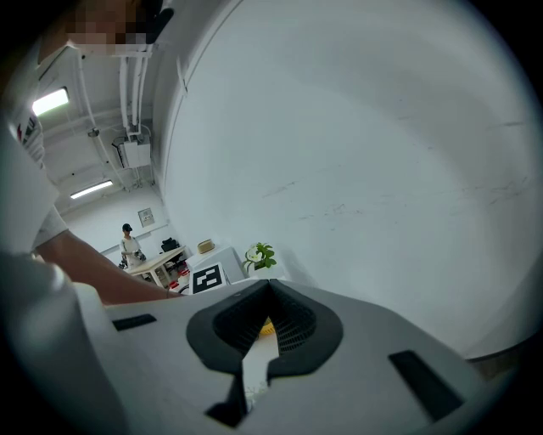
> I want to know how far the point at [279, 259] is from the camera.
58.5 cm
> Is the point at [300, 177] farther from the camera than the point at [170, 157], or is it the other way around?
the point at [170, 157]
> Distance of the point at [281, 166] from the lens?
41.3 cm
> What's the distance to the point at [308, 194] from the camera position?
38.3 cm
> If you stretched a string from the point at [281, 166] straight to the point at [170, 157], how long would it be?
187.7 cm
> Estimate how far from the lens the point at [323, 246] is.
40.4 cm
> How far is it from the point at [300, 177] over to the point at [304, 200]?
7.4 cm
